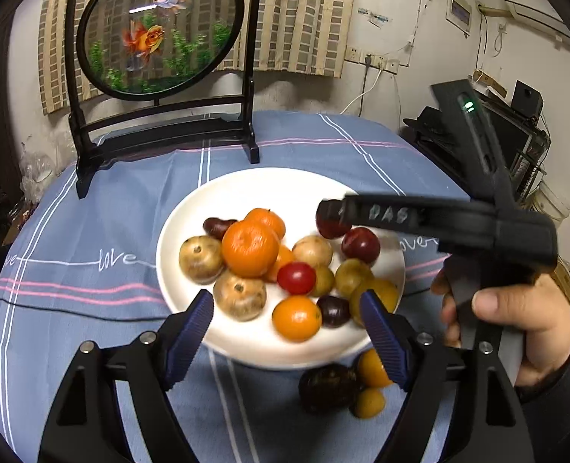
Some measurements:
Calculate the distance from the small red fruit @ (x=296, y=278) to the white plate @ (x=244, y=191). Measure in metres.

around 0.158 m

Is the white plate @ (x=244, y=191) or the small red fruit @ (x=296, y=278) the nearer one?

the small red fruit

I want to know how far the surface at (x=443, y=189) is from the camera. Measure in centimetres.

around 38.8 cm

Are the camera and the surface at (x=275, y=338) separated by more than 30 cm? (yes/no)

no

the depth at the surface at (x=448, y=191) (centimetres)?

around 38.7 cm

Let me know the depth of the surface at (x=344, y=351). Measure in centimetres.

around 15.3 cm

